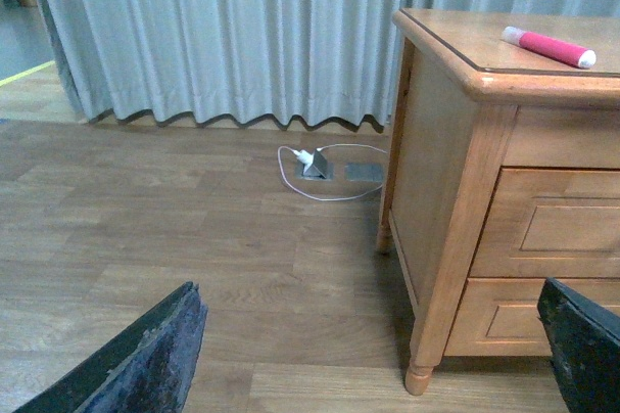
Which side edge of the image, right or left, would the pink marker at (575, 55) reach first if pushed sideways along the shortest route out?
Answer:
Right
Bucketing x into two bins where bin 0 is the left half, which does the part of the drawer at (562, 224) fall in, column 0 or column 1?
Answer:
Column 1
